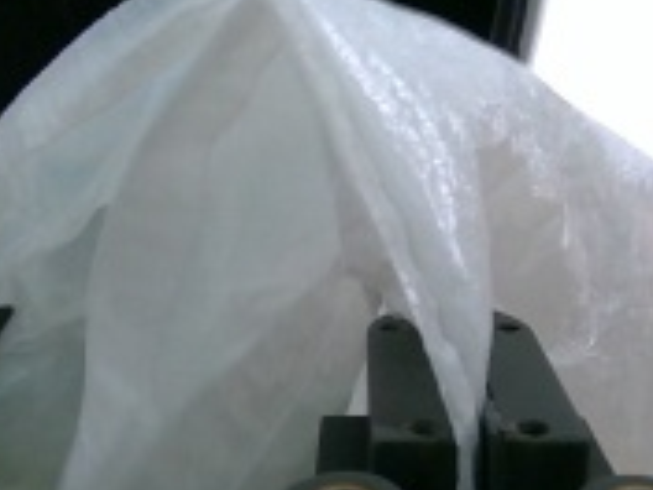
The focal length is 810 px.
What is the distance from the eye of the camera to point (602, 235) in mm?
142

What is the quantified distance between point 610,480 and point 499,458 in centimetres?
1.0

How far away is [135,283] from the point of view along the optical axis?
15.8 centimetres

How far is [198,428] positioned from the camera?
0.149m

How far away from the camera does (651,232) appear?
149mm

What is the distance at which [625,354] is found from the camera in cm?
14.3

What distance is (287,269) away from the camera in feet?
0.438

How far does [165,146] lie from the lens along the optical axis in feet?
0.491

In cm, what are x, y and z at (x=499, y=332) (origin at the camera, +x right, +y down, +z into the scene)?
(2.2, 1.1, 10.1)

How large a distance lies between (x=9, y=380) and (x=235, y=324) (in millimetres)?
116

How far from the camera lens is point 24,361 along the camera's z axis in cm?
22.7

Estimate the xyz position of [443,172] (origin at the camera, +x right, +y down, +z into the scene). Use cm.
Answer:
(1.5, -0.9, 10.2)

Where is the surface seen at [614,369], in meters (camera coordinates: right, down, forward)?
(0.052, 0.022, 0.142)

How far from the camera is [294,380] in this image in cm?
13.8
